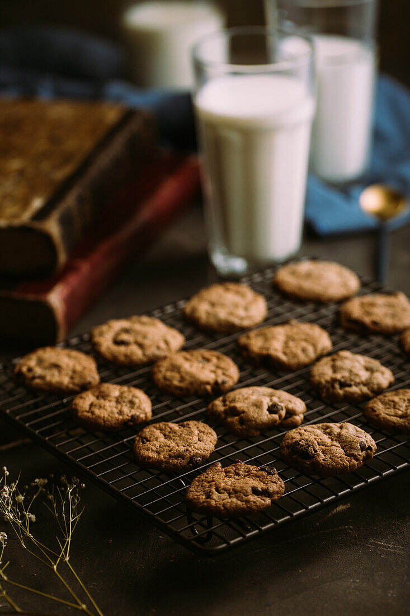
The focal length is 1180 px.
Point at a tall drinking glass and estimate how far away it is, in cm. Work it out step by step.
Position in the image: (254, 142)
Edge pixels: (249, 270), (256, 28)
Size in the image = sqrt((256 - 249)**2 + (270 - 28)**2) = 242 px
Real size ~ 15.4 cm
Depth = focal length * real size / size in the image = 1180 * 15.4 / 242 = 75.1 cm
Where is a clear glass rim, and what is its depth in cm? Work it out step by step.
Position in the image: (254, 66)
Edge pixels: (191, 51), (313, 48)
Size in the image = sqrt((313 - 191)**2 + (51 - 48)**2) = 122 px
Real size ~ 7.5 cm
Depth = focal length * real size / size in the image = 1180 * 7.5 / 122 = 72.5 cm
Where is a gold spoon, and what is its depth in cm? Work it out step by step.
Position in the image: (383, 213)
Edge pixels: (382, 184), (383, 283)
Size in the image = sqrt((383 - 382)**2 + (283 - 184)**2) = 99 px
Real size ~ 6.9 cm
Depth = focal length * real size / size in the image = 1180 * 6.9 / 99 = 82.2 cm
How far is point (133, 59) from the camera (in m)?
0.996
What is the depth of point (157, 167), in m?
0.871
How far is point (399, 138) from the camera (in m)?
0.930
